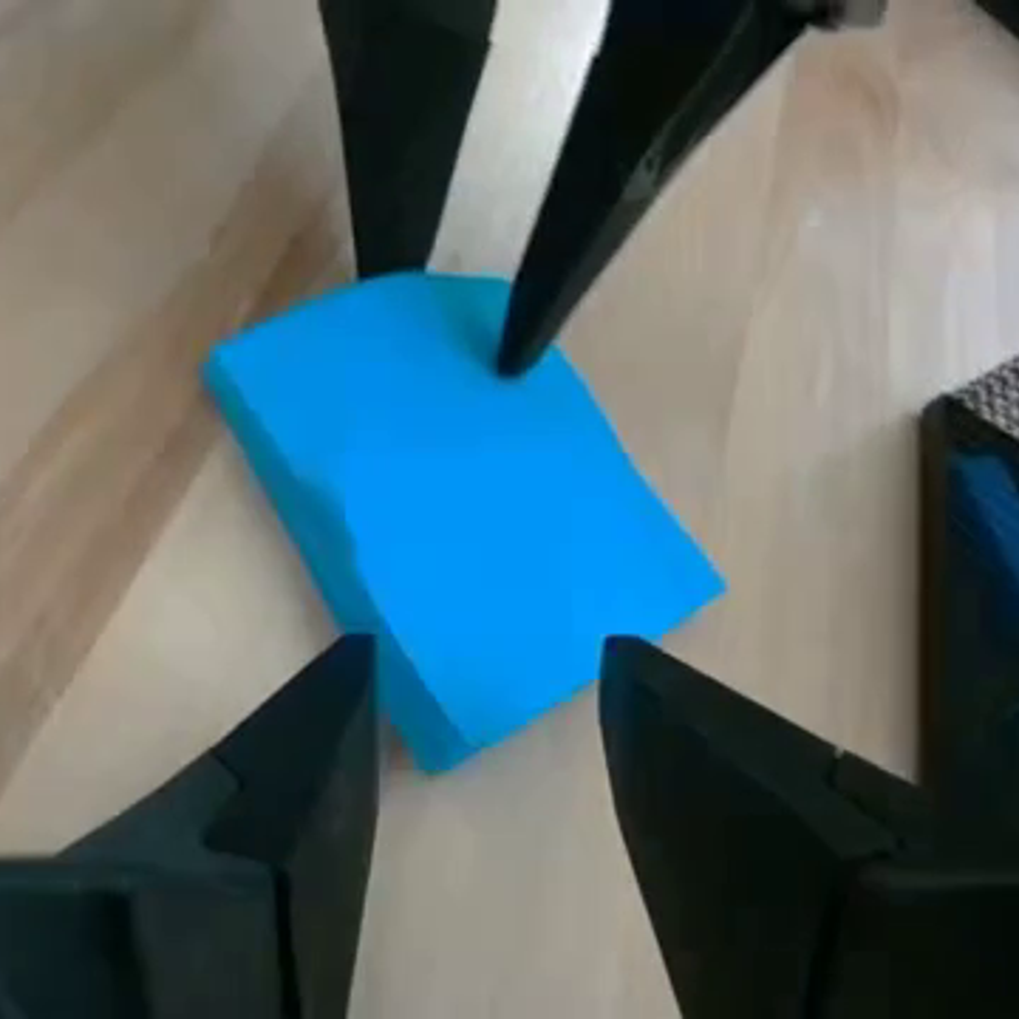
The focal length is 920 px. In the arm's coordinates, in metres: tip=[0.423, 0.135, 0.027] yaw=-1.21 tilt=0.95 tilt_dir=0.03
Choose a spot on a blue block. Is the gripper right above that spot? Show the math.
Blue block: pixel (493, 542)
Spot straight below the gripper: (394, 725)
Error right in the picture ≈ 0.014 m
Error up in the picture ≈ 0.030 m
Picture right, in the arm's axes = (cos(yaw), sin(yaw)) = (cos(-1.21), sin(-1.21)) = (0.353, -0.936)
Picture up, in the arm's axes = (-sin(yaw), cos(yaw)) = (0.936, 0.353)
Move = error right · picture right + error up · picture up = 0.014 · (0.353, -0.936) + 0.030 · (0.936, 0.353) = (0.033, -0.003) m
New position = tip + move = (0.423, 0.135) + (0.033, -0.003) = (0.456, 0.132) m
Length of the move = √(0.033² + (-0.003)²) = 0.033 m
Lined up (within 0.02 m)? 0.033 ≥ 0.02, so no
